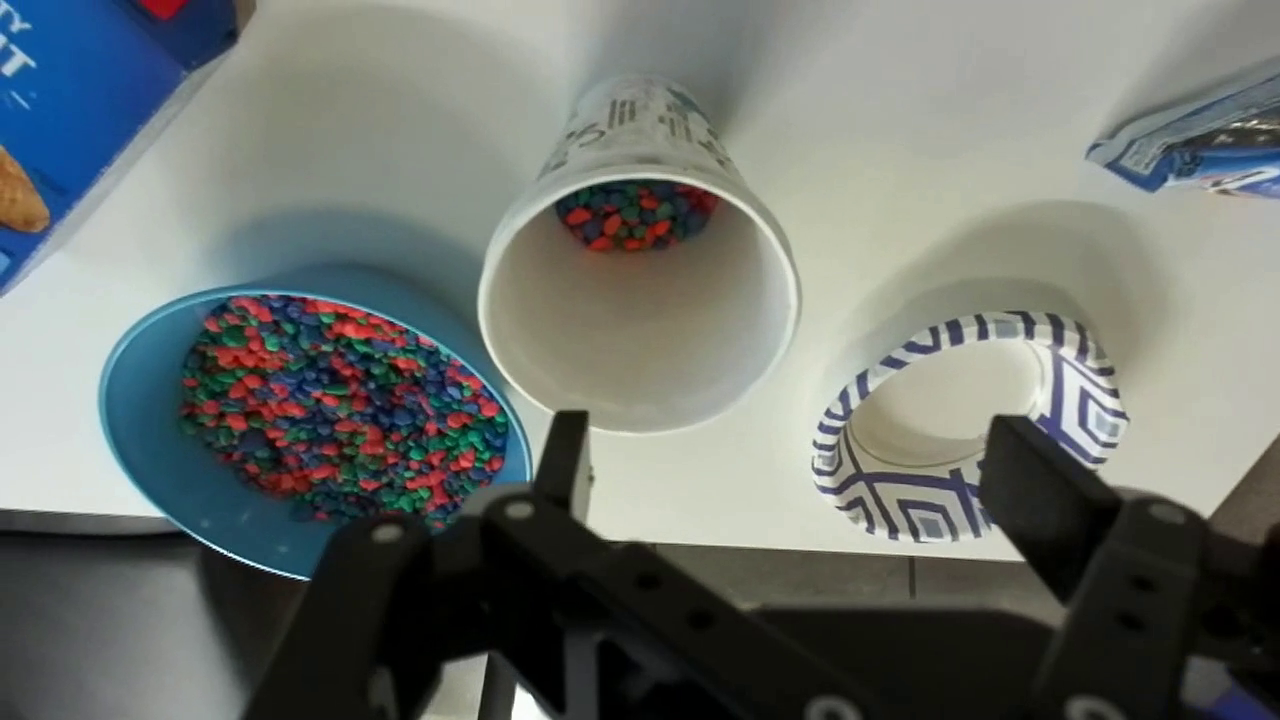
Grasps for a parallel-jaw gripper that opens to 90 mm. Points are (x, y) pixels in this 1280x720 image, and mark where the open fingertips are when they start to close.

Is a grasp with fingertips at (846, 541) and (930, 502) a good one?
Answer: No

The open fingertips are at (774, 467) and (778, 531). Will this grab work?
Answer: No

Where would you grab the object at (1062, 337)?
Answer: [[793, 468], [871, 436]]

